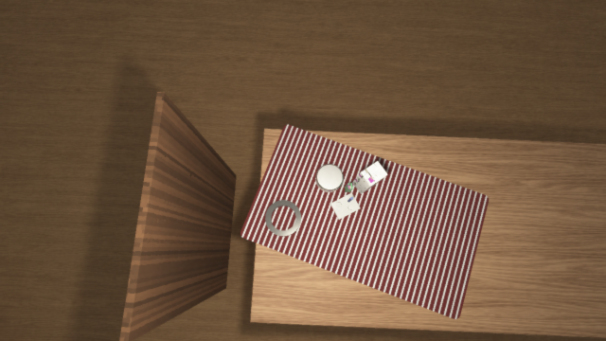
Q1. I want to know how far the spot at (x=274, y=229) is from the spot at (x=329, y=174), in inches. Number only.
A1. 9.3

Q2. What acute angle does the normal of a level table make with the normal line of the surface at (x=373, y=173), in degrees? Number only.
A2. 0

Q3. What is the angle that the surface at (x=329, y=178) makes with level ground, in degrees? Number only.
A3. 0

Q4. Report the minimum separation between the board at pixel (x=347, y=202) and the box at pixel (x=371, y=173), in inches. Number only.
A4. 0.9

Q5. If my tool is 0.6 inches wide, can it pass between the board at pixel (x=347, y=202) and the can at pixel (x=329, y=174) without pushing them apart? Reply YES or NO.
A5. YES

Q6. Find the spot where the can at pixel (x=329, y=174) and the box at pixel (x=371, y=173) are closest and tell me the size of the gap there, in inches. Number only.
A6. 1.3

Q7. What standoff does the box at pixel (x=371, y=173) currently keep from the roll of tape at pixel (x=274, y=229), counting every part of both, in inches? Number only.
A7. 7.5

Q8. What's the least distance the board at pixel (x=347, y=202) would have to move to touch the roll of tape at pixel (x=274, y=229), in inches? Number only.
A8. 3.8

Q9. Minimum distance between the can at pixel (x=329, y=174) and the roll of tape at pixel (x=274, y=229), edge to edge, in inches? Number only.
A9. 3.6

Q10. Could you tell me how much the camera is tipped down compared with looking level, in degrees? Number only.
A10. 77

